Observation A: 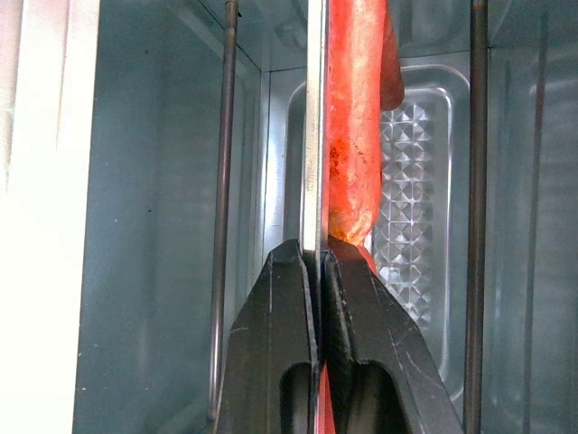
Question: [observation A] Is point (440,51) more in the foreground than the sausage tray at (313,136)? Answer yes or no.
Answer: no

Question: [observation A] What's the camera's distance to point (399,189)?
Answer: 32.7 cm

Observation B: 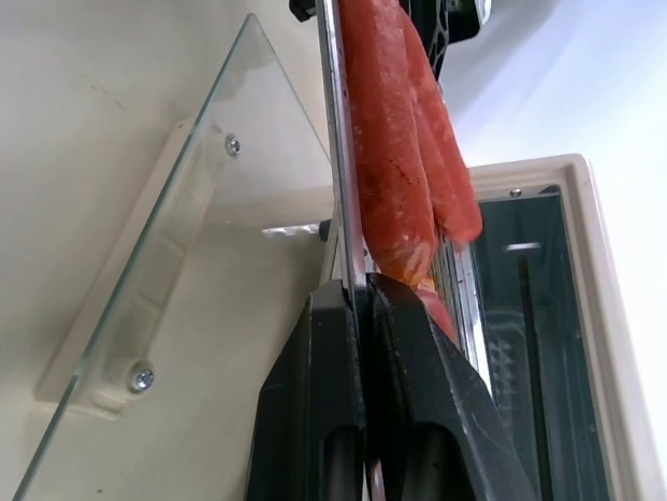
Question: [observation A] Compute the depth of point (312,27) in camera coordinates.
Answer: 8.5 cm

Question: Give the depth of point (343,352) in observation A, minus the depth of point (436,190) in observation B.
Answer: -8.1 cm

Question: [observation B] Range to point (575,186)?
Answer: 24.5 cm

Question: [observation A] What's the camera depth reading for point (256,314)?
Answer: 6.6 cm

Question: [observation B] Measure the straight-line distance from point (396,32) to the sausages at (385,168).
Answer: 3.9 cm

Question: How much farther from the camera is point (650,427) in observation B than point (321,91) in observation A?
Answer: 9.6 cm

